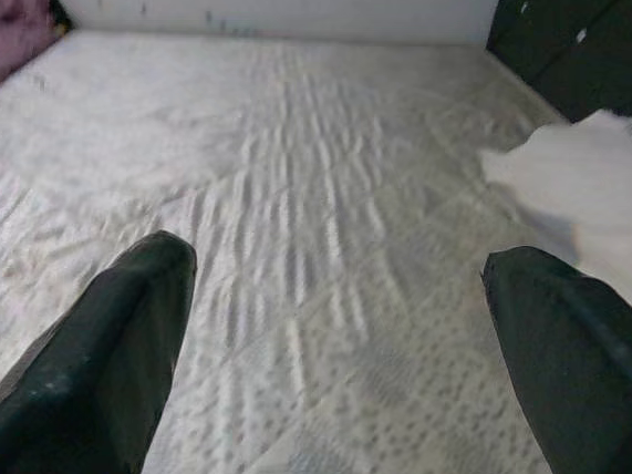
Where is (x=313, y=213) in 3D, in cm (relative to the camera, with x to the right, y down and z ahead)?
(-0.3, -3.6, 69.0)

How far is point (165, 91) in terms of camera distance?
3.239ft

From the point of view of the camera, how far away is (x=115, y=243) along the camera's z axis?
60.6 cm

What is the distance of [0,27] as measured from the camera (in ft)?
3.703

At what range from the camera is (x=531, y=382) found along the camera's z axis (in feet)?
0.279

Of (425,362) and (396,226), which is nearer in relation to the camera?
(425,362)

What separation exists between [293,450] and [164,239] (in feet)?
1.233

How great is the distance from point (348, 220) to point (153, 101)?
544 millimetres

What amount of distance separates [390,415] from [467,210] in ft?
1.302

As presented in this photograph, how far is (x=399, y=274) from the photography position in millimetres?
603

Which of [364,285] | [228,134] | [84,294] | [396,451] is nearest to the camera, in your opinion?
[84,294]

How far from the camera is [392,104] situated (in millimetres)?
1018

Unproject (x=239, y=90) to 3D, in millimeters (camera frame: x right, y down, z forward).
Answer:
(-175, -335, 1020)

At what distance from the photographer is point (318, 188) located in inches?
29.19

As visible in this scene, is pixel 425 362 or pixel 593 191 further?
pixel 593 191

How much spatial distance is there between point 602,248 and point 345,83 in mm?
734

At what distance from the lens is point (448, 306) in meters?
0.565

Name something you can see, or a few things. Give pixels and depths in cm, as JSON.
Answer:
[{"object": "white bedding", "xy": [591, 187], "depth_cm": 58.8}]
